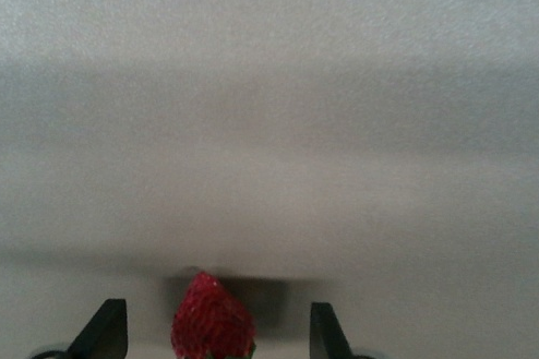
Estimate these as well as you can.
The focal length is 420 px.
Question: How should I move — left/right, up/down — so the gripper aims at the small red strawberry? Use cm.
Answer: left 0.0 cm, up 0.9 cm

